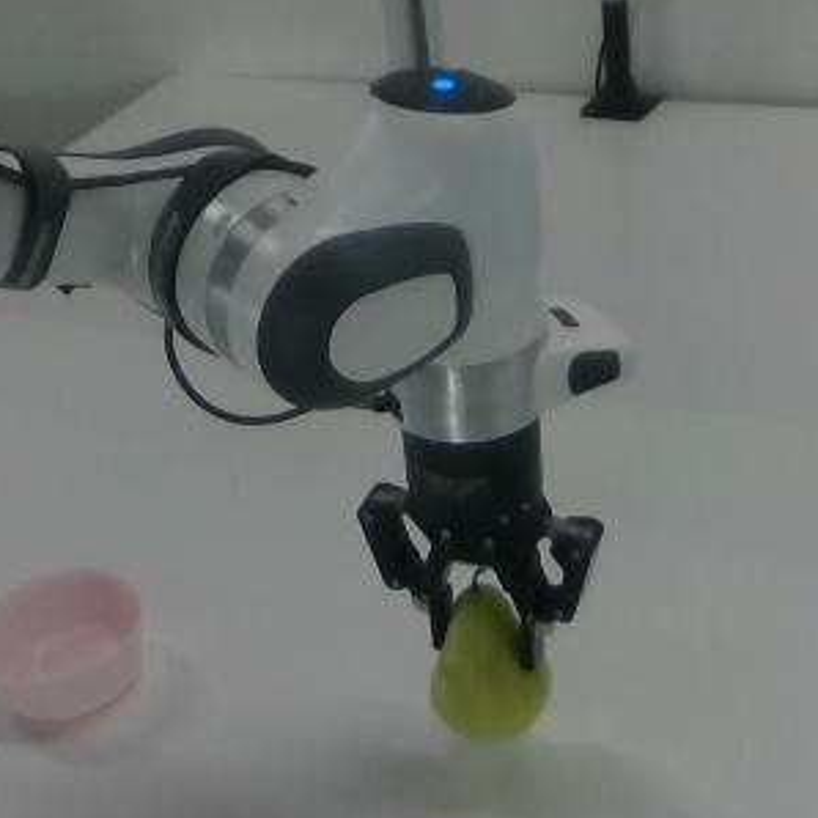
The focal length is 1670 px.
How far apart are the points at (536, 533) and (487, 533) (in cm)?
2.7
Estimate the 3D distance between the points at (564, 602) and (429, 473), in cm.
11.5
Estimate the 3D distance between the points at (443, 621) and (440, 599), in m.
0.016
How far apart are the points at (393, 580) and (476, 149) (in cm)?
29.8
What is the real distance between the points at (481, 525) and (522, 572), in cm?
4.0
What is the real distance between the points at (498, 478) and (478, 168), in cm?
18.0
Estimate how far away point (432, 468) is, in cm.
87.4
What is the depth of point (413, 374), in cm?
83.3
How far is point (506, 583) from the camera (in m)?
0.927
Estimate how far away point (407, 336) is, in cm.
76.1
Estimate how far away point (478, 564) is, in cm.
93.5
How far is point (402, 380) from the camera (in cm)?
84.2
